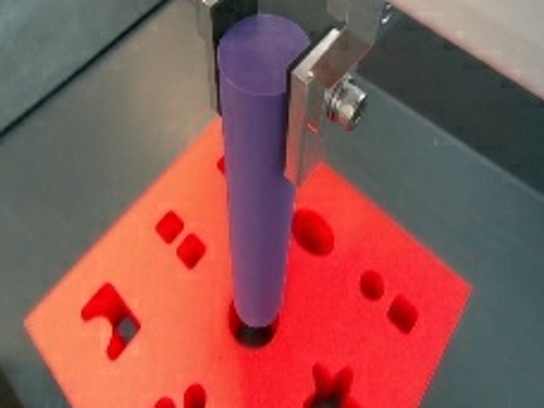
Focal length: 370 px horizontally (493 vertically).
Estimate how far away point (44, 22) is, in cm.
42.9
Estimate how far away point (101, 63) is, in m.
0.457
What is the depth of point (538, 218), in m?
0.346
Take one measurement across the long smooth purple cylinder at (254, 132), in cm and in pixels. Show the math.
Real size ≈ 13.0 cm
Edges: (237, 310), (266, 15)
Size in the image = √((266 − 237)² + (310 − 15)²) = 296 px
